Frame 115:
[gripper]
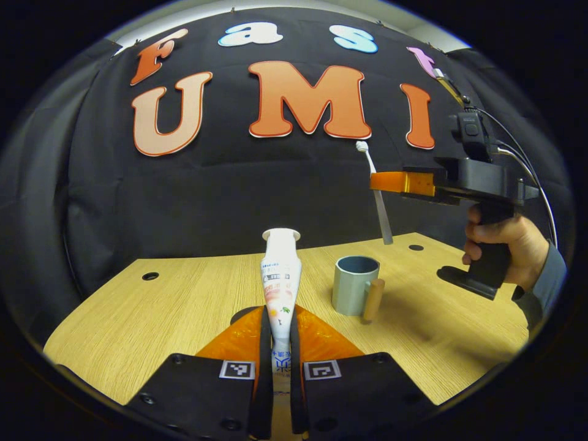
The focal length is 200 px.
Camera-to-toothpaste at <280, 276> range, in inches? 5.1 inches
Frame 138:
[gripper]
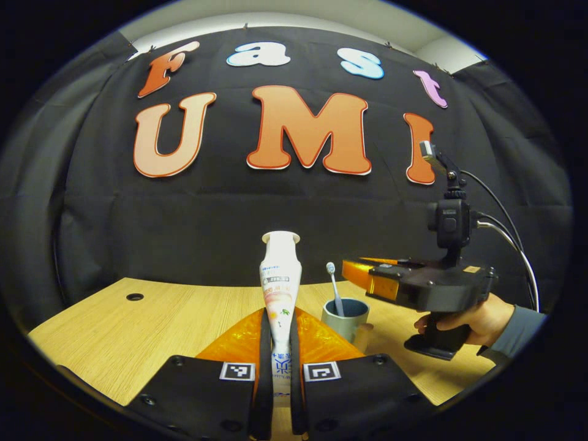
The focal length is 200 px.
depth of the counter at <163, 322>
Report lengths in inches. 12.7 inches
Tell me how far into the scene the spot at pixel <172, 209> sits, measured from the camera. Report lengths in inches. 20.8 inches
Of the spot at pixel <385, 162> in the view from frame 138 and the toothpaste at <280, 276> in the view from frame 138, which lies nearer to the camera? the toothpaste at <280, 276> in the view from frame 138
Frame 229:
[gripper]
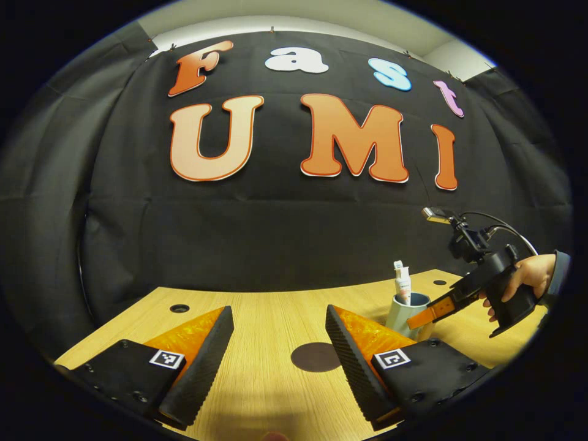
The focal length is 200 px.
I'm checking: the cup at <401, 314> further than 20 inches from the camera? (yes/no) no
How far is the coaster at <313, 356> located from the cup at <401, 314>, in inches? 7.6 inches
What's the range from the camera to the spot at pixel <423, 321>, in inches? 9.6 inches
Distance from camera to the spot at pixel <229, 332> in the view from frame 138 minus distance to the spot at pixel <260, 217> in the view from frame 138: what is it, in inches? -19.2 inches
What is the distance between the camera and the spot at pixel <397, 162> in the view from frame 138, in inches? 24.2 inches
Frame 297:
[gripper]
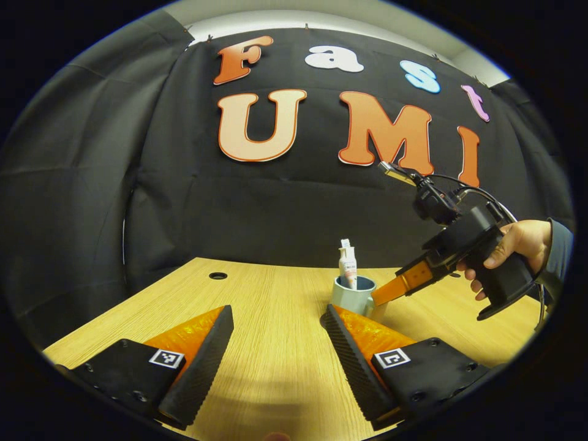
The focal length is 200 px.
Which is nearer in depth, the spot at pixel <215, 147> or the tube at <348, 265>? the tube at <348, 265>
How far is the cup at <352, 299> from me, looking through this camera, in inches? 12.6 inches
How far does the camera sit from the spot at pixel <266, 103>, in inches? 23.1 inches
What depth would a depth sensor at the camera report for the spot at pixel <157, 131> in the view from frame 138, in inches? 18.7 inches
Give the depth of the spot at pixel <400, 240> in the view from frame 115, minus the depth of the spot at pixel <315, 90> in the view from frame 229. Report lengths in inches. 7.9 inches
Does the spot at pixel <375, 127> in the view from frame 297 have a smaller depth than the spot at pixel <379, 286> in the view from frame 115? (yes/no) no
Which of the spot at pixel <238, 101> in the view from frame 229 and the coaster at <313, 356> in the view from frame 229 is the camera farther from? the spot at pixel <238, 101> in the view from frame 229
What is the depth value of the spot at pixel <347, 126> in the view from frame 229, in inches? 21.9 inches
